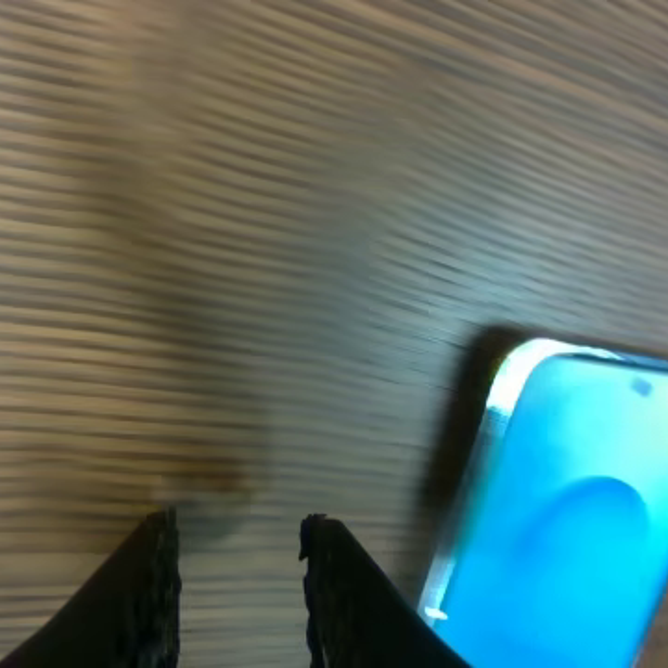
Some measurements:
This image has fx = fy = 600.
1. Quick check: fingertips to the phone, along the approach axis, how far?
2.9 centimeters
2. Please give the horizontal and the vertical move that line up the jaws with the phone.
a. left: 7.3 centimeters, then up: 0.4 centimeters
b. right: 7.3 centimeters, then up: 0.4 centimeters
b
